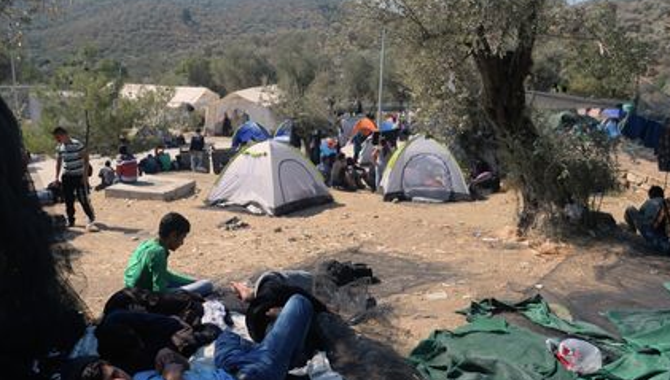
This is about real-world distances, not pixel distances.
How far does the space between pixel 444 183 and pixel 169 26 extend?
6570 centimetres

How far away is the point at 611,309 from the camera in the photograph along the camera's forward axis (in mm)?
5804

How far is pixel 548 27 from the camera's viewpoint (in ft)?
27.5

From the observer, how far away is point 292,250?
28.4 feet

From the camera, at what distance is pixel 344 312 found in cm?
581

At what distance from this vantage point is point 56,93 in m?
21.8

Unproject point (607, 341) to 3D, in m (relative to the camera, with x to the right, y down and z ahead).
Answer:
(2.03, 1.13, 5.01)

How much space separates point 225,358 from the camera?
3.72 m

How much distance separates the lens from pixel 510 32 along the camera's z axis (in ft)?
27.1

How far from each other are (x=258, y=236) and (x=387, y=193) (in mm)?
3739

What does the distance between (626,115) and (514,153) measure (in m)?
11.8

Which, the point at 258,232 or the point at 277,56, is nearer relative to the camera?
the point at 258,232

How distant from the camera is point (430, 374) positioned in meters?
4.44

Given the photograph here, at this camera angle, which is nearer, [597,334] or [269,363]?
[269,363]

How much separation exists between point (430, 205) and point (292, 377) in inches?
337

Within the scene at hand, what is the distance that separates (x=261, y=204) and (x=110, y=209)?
279 cm

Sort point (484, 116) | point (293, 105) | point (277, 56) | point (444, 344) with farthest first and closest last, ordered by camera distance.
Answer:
point (277, 56) → point (293, 105) → point (484, 116) → point (444, 344)

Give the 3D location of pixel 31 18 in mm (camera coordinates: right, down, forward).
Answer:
(-2999, -1698, 6203)

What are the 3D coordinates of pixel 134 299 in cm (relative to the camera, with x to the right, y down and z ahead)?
(-143, 79, 452)

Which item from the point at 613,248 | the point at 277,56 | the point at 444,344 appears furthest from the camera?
the point at 277,56

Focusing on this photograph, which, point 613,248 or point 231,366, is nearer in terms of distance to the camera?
point 231,366

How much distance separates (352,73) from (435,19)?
88.7 feet

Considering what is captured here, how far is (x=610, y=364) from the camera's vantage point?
452cm
